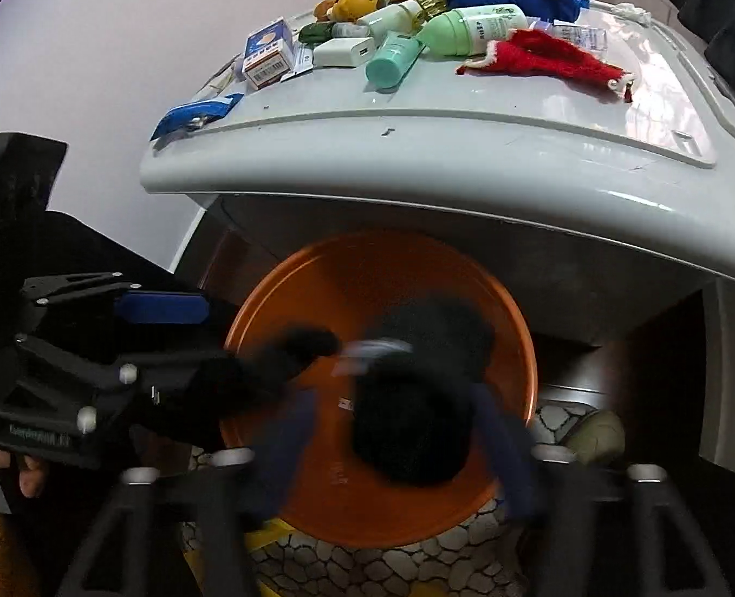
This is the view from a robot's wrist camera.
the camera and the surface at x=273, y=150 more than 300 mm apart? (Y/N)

N

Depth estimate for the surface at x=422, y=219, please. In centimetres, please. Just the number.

24.0

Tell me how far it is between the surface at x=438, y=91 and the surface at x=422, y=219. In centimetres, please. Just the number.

10.0

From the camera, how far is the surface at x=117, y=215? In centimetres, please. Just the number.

49.6

